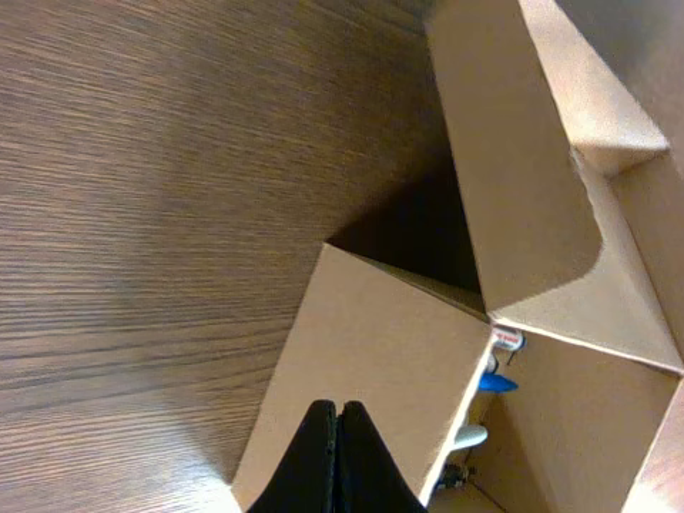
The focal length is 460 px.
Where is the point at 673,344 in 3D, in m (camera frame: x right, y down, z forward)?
(0.183, 0.049, 0.251)

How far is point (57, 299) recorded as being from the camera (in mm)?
166

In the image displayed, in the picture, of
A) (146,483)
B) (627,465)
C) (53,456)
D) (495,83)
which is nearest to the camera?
(495,83)

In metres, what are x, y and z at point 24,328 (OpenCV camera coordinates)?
(-0.112, 0.025, 0.163)

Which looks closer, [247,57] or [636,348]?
[247,57]

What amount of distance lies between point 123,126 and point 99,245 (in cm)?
4.4

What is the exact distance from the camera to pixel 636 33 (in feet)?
1.03

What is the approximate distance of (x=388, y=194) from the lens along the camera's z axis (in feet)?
0.77

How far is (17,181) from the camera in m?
0.15

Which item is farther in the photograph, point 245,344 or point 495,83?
point 245,344

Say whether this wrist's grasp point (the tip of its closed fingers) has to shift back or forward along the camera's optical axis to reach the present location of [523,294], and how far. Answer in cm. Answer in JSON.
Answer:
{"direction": "forward", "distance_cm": 3.7}

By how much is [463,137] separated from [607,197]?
17.8 cm

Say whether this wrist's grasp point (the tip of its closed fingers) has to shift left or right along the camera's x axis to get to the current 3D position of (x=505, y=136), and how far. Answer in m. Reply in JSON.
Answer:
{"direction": "right", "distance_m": 0.053}

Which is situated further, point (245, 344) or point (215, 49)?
point (245, 344)

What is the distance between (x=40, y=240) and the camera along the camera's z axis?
0.16 m

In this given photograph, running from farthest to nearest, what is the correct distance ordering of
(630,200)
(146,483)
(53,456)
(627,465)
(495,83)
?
(630,200)
(627,465)
(146,483)
(53,456)
(495,83)

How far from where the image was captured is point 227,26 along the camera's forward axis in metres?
0.17

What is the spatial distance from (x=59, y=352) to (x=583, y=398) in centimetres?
28.8

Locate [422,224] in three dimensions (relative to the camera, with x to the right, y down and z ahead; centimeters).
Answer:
(4.4, -1.7, 25.2)

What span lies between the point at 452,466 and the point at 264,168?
0.25 metres

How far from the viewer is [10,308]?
159mm

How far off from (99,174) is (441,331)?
0.429ft

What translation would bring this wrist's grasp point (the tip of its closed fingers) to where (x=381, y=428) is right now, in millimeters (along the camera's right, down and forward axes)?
(14, 28, 71)

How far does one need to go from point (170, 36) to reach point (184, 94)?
2.0cm

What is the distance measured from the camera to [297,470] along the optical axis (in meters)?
0.06

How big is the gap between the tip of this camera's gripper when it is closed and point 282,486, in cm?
3.6

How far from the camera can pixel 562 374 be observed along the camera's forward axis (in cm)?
30.2
